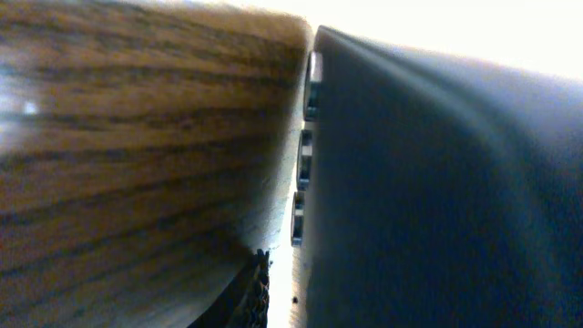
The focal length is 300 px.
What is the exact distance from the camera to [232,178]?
0.068 metres

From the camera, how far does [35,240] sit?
39 mm

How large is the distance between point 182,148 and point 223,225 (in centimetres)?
2.5

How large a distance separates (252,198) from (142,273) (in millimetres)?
31

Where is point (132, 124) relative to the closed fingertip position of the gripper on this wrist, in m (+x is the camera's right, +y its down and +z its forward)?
(-0.023, -0.040, -0.050)

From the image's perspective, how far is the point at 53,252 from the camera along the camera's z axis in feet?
0.135

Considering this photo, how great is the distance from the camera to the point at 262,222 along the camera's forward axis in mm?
86

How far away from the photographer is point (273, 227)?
92 mm

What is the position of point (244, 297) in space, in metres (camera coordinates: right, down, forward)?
(-0.011, 0.029, 0.065)

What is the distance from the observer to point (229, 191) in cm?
6.9

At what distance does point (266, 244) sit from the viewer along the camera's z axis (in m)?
0.093

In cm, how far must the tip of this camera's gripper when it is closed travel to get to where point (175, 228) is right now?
4.8

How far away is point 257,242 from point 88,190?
0.053 metres

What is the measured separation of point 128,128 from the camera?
45 millimetres

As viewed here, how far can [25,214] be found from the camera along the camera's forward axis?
3.7 cm

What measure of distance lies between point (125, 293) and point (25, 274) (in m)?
0.017

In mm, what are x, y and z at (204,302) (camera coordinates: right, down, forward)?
(-23, 36, 77)

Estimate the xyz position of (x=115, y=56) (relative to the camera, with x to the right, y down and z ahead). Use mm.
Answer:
(-25, -15, 41)
